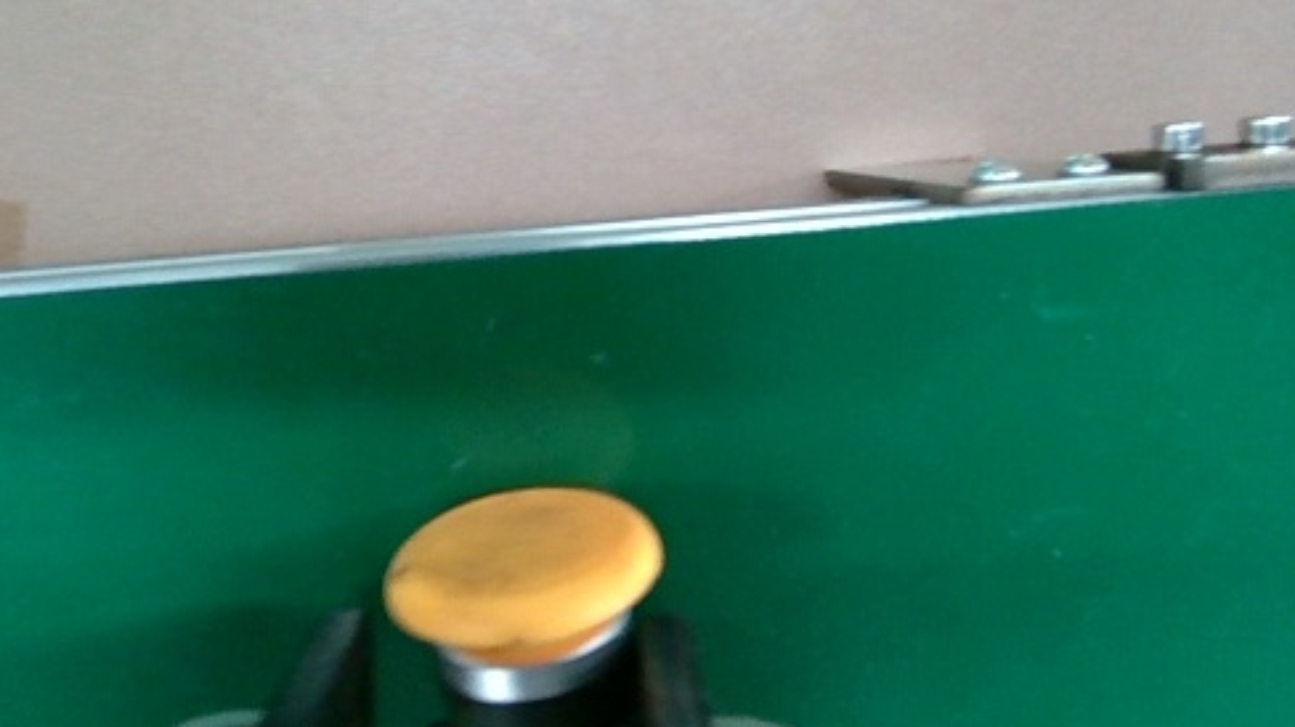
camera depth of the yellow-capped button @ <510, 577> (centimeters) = 14
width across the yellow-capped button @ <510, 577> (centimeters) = 4
